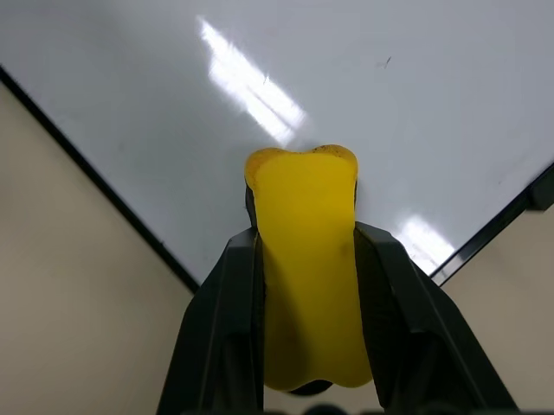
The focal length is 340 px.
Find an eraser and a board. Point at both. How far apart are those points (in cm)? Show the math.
Eraser: pixel (307, 260), depth ≈ 9.0 cm
Board: pixel (346, 78), depth ≈ 12.4 cm
Difference across the image ≈ 6.4 cm
Depth difference = 12.4 - 9.0 = 3.4 cm
Total distance = √(difference across the image² + depth difference²) = √(6.4² + 3.4²) = 7.2 cm
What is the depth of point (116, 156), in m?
0.129
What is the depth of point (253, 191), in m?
0.096
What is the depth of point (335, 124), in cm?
12.4
